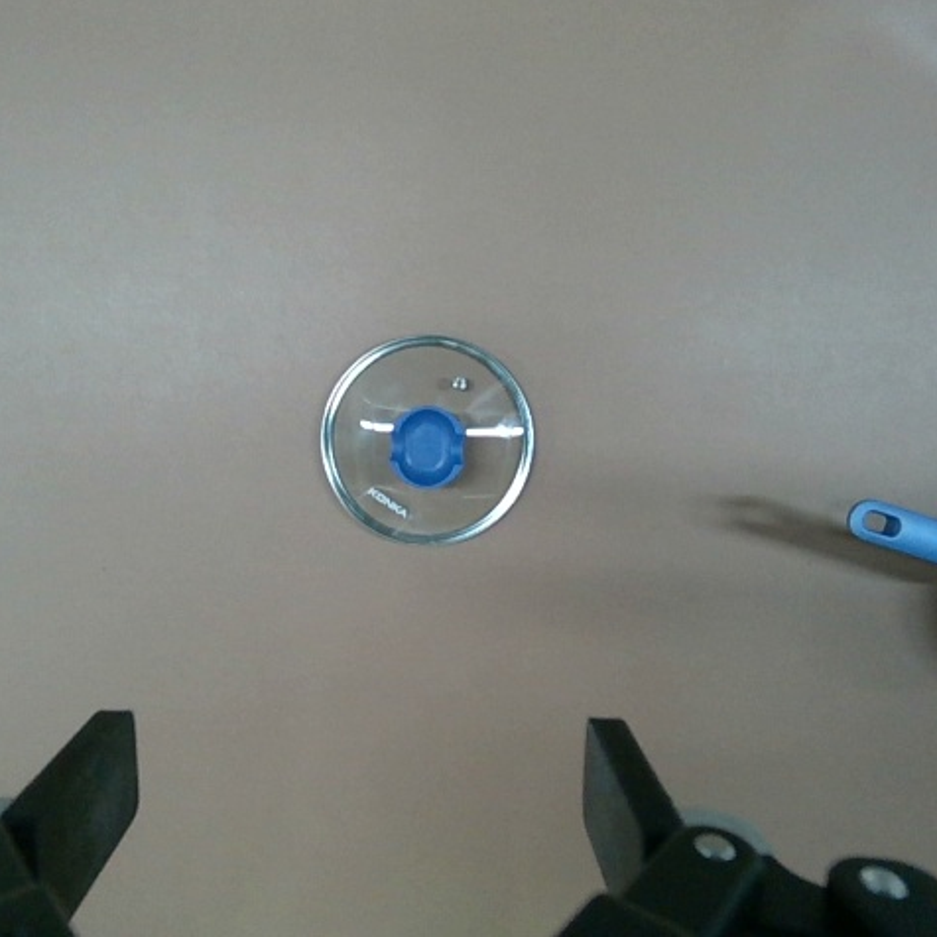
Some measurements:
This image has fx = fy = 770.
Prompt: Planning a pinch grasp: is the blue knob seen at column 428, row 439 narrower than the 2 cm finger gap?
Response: No

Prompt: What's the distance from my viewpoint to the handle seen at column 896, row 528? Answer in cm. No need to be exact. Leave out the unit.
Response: 54

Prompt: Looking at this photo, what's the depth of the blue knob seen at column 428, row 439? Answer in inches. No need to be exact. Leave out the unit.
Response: 23

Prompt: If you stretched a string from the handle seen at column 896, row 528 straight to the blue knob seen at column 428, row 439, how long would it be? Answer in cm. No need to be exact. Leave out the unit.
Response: 34

